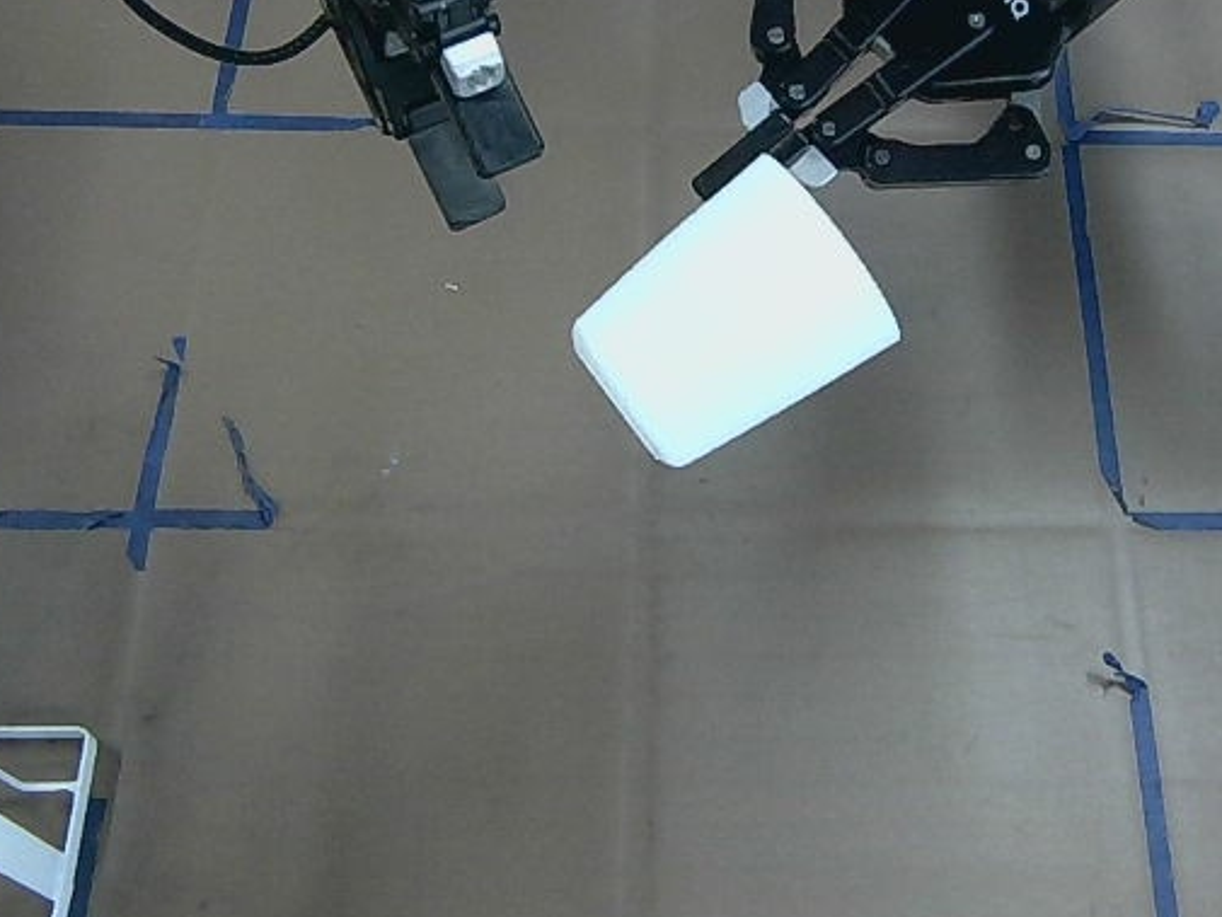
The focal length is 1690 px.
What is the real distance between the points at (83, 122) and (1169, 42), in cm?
63.8
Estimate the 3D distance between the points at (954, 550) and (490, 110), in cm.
43.2
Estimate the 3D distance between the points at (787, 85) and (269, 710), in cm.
45.0
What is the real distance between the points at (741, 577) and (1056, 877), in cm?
20.3
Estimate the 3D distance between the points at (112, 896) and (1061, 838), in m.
0.430
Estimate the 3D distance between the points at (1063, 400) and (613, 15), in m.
0.350
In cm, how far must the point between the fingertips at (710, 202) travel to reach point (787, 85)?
4.5
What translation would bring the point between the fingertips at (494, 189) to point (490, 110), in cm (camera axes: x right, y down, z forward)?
0.8, -2.2, -5.4
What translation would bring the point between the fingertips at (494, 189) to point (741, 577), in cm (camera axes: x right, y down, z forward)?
7.6, 17.9, 27.4
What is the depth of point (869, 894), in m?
0.769
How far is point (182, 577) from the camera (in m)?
0.830
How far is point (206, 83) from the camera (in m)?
0.974
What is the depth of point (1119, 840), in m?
0.787
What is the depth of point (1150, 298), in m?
0.933
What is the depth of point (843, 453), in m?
0.877
